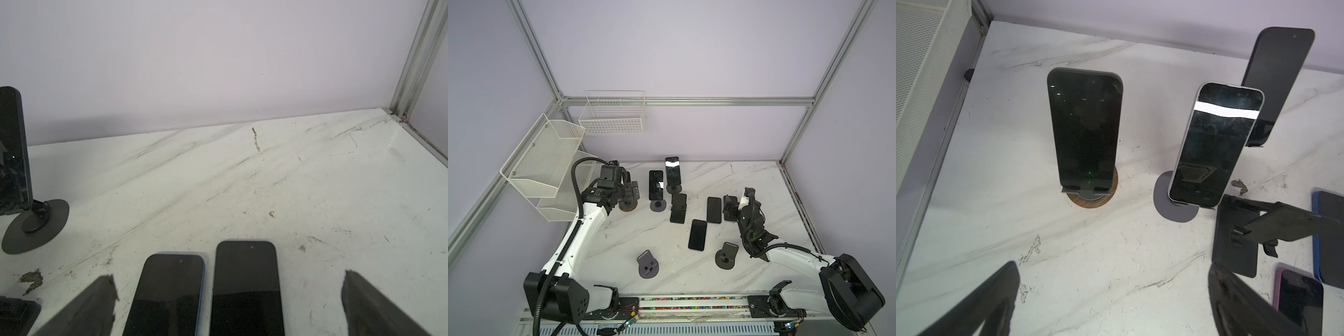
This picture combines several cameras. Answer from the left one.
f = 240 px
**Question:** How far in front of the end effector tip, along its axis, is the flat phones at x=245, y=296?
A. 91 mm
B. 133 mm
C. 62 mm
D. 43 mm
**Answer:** A

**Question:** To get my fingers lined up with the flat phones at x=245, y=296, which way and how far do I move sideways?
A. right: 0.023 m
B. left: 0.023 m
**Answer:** A

